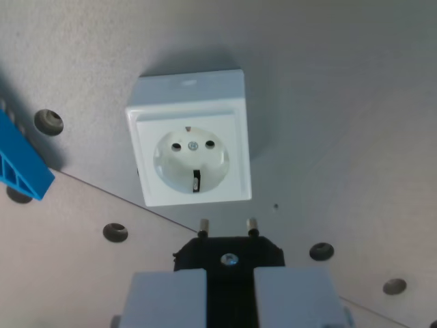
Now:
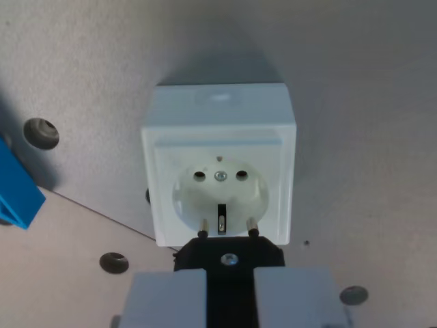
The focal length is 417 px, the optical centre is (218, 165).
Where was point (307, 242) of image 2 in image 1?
[276, 206]
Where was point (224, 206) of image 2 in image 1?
[198, 171]
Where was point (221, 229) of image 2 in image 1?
[195, 188]
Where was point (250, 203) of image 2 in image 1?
[218, 167]
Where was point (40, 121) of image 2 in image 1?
[47, 112]
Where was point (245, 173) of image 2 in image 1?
[213, 143]
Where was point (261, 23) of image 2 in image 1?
[219, 22]
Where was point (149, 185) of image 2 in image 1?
[135, 154]
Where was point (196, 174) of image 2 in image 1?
[173, 145]
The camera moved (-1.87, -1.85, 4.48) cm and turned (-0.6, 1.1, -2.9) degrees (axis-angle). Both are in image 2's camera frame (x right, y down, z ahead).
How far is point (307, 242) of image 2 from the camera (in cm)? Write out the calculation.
In image 1: (276, 206)
Lens distortion: small
Corrected for the turn = (276, 206) rotated by (0.6, -1.1, 2.9) degrees = (266, 204)
Disparity in x = 266 - 307 = -41 px
Pixels from centre = 266 - 218 = 48 px
Depth = (focal length * move right - pixels from centre * move ahead) / disparity = (417 * (-1.87) - 48 * 4.48) / (-41) = (-779.79 - 215.04) / (-41) = -994.83 / (-41) = 24.3 cm
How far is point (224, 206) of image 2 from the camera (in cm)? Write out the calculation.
In image 1: (198, 171)
Lens distortion: small
Corrected for the turn = (198, 171) rotated by (0.6, -1.1, 2.9) degrees = (190, 165)
Disparity in y = 165 - 206 = -41 px
Pixels from centre = 165 - 165 = 0 px
Depth = (focal length * move down - pixels from centre * move ahead) / disparity = (417 * (-1.85) - 0 * 4.48) / (-41) = (-771.45 - 0) / (-41) = -771.45 / (-41) = 18.8 cm
